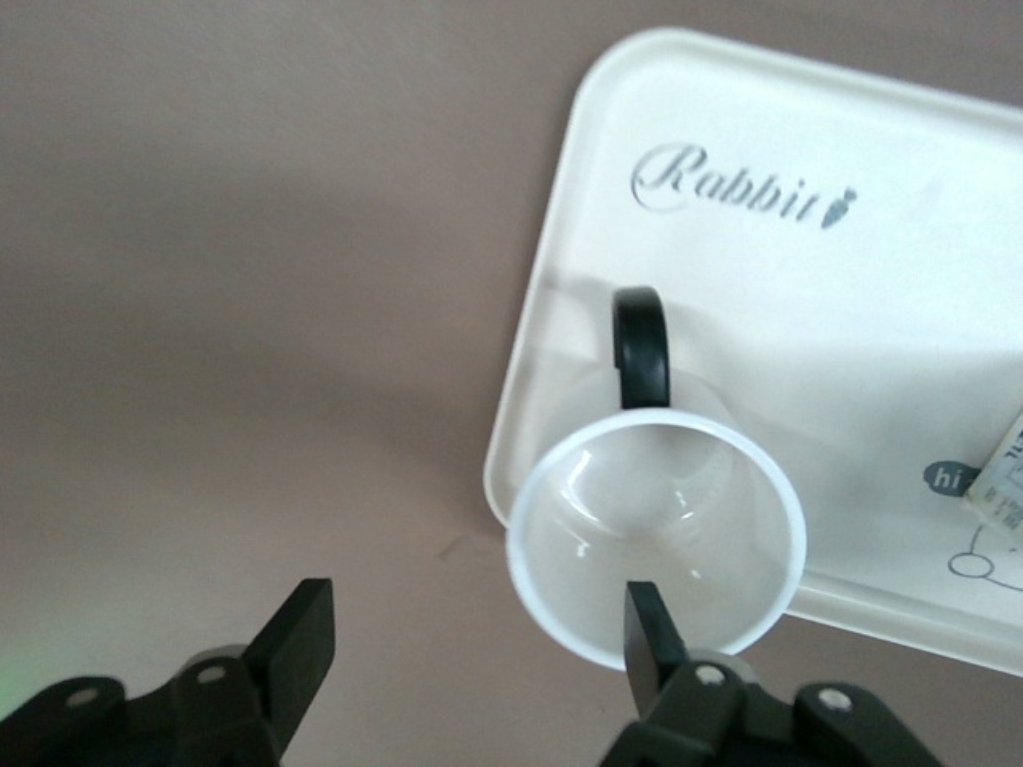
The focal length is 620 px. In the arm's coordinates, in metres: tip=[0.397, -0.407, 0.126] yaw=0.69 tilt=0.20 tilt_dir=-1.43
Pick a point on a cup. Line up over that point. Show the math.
Cup: at (656, 537)
Where the gripper would land: (522, 458)
Gap right in the picture ≈ 0.062 m
Gap up in the picture ≈ -0.035 m
Picture right, in the arm's axes = (cos(yaw), sin(yaw)) = (cos(0.69), sin(0.69)) = (0.771, 0.637)
Picture up, in the arm's axes = (-sin(yaw), cos(yaw)) = (-0.637, 0.771)
Move = gap right * picture right + gap up * picture up = 0.062 * (0.771, 0.637) + (-0.035) * (-0.637, 0.771) = (0.070, 0.013) m
Target = tip + move = (0.397, -0.407) + (0.070, 0.013) = (0.467, -0.394) m
Distance to move = sqrt(0.070^2 + 0.013^2) = 0.071 m
Lined up to begin with (within 0.02 m)? 0.071 >= 0.02, so no
